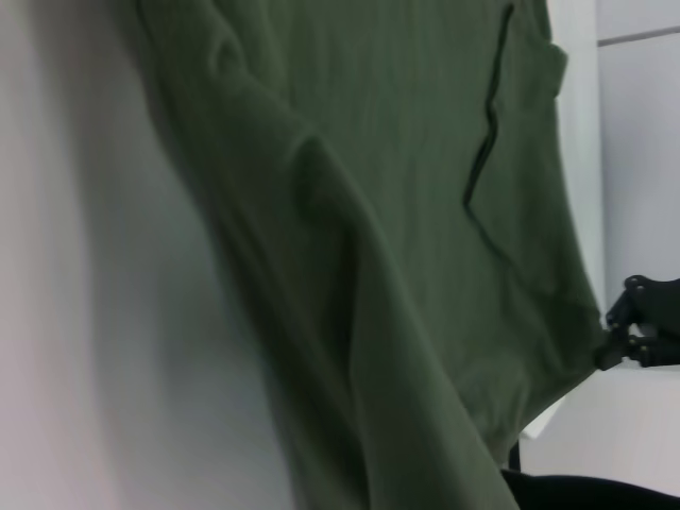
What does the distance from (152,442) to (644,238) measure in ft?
2.468

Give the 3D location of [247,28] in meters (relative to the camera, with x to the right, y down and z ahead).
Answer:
(-0.029, -0.078, 0.219)

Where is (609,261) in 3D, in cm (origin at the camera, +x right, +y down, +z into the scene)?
(34.8, 0.3, 82.1)

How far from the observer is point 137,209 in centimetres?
18.2

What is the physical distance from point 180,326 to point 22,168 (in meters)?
0.064

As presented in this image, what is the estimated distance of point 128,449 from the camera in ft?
0.577

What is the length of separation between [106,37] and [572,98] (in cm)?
61.9

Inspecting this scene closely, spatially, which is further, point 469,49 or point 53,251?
point 469,49

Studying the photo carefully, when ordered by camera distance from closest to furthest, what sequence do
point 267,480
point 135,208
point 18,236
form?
point 18,236 < point 135,208 < point 267,480

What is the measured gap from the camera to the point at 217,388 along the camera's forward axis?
0.677ft

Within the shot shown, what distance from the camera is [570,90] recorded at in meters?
0.682

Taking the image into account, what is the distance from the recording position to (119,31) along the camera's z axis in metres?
0.178

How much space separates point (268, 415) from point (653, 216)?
0.701 metres

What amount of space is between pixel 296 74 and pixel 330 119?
28 mm

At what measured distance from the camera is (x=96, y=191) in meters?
0.170

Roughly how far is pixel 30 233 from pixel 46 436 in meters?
0.048

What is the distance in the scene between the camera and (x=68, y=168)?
0.163 meters

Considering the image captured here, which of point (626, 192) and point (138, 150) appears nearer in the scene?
point (138, 150)

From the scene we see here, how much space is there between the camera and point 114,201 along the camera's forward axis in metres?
0.175

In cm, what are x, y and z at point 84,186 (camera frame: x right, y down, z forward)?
(-6.3, -1.9, 16.7)

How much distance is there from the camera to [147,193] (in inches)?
7.27

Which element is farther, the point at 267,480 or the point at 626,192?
the point at 626,192

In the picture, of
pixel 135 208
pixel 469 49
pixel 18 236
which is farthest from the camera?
pixel 469 49
